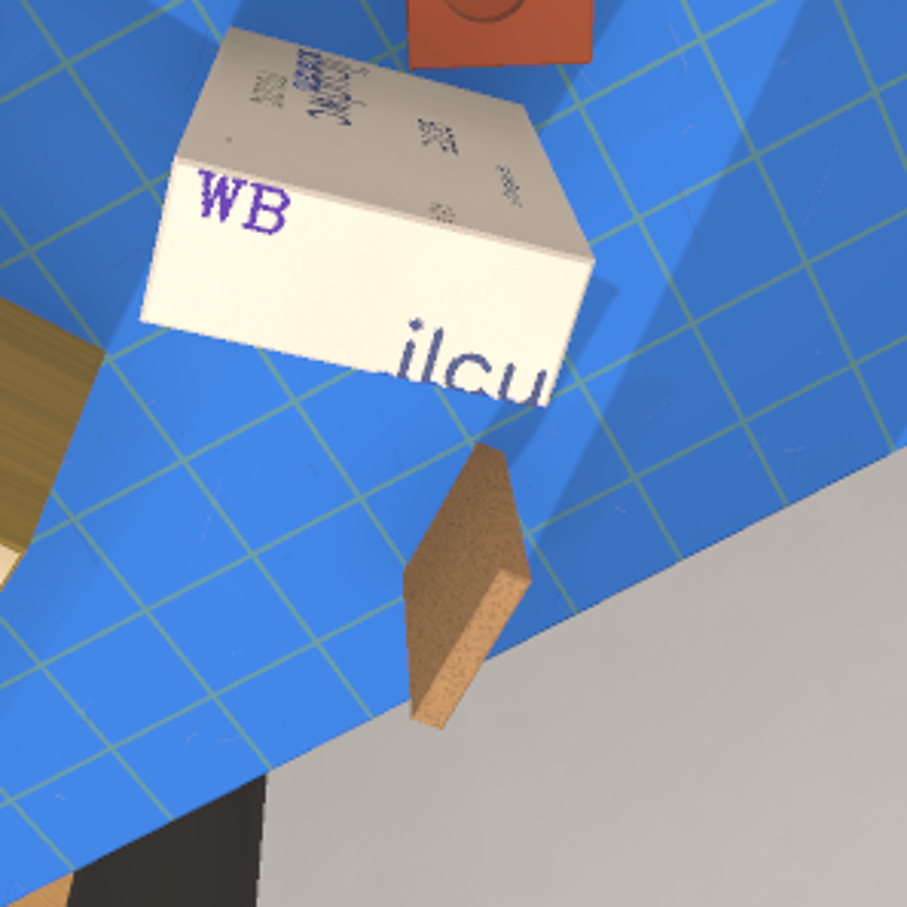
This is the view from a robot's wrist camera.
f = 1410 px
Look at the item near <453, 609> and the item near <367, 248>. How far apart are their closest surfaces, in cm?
5.9 cm
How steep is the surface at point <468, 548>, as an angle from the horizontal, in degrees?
90°
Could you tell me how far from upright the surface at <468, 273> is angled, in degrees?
90°
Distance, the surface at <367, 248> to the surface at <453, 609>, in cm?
12.2 cm
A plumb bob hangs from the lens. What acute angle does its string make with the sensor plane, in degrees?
62°
